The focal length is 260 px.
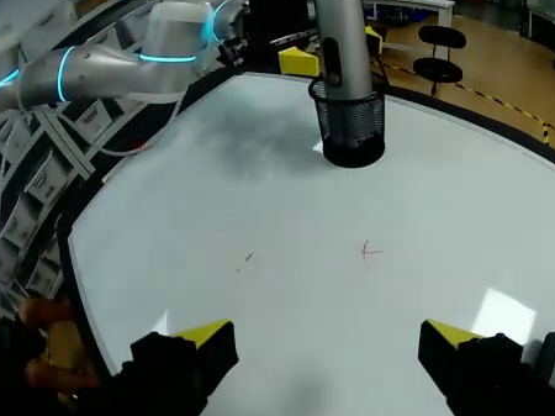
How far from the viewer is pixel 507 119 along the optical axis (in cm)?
128.0

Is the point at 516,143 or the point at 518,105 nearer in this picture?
the point at 516,143

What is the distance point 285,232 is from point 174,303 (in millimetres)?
151

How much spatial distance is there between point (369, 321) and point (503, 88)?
104.83 inches

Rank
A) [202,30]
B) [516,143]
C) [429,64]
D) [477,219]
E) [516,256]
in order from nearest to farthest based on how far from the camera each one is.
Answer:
[516,256] < [477,219] < [516,143] < [202,30] < [429,64]

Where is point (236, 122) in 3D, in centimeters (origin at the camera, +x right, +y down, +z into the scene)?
(-7.8, -15.4, 45.3)

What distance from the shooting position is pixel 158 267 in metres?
0.304

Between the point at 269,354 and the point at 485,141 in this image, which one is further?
the point at 485,141

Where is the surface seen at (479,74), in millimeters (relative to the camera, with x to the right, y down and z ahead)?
(1872, -1392, 1721)

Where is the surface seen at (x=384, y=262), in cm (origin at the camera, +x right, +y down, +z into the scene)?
(9.9, 5.0, 22.4)

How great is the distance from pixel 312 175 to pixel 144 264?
0.824ft

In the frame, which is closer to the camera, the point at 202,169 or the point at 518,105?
the point at 202,169

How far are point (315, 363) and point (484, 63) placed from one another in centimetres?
325.4

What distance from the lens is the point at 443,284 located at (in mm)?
191

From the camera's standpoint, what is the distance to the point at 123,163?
520 millimetres

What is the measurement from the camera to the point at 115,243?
0.362 metres

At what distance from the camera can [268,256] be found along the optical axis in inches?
10.47

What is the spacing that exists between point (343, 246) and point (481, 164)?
0.706 ft

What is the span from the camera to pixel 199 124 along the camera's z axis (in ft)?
1.638

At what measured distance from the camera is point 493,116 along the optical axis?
4.366ft

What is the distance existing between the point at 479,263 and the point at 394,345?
0.116 metres

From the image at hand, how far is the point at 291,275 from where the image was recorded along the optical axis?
9.64 inches

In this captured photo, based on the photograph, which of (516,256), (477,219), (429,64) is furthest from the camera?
(429,64)
